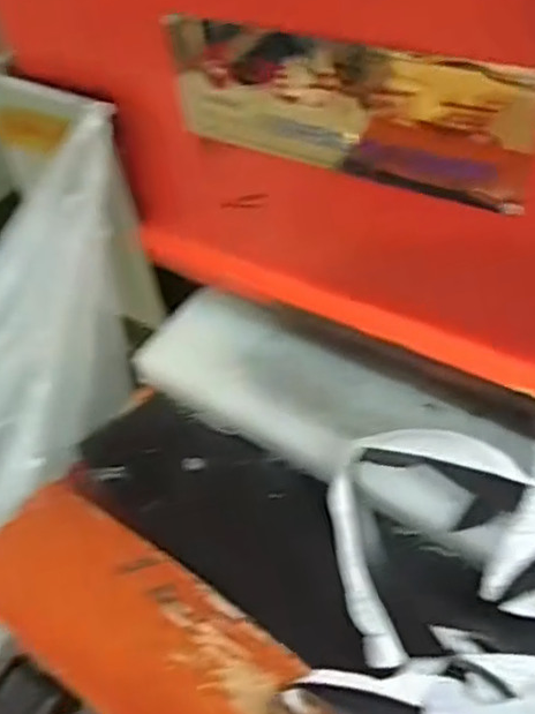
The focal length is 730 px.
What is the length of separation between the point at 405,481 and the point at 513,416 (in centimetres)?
10.8

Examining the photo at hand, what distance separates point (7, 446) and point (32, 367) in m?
0.079

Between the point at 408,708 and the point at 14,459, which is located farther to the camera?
the point at 14,459

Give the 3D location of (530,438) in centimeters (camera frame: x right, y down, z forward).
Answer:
(20.4, 6.3, 60.3)

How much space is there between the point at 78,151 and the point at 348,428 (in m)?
0.329

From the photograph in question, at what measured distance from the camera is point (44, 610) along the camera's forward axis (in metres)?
0.571

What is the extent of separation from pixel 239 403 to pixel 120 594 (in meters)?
0.196

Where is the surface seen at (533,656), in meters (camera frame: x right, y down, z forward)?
(0.176, 0.199, 0.527)

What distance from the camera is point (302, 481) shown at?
2.102ft

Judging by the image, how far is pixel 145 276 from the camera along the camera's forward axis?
2.455 feet

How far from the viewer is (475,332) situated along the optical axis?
2.194 ft

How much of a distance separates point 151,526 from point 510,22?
44.7 cm

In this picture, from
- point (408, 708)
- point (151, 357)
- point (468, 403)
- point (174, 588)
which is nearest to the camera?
point (408, 708)

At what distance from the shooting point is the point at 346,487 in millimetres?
600

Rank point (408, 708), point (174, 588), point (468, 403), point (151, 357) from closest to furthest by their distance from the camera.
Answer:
point (408, 708), point (174, 588), point (468, 403), point (151, 357)

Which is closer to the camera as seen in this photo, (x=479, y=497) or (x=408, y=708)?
(x=408, y=708)

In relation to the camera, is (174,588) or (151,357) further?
(151,357)

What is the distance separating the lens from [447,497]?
57.7cm

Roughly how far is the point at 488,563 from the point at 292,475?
0.567 feet

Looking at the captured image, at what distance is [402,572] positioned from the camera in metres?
0.584

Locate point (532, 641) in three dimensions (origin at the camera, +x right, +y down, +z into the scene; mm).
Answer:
(180, 195, 542)

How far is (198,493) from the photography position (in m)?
0.640

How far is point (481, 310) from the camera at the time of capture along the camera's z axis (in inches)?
25.43
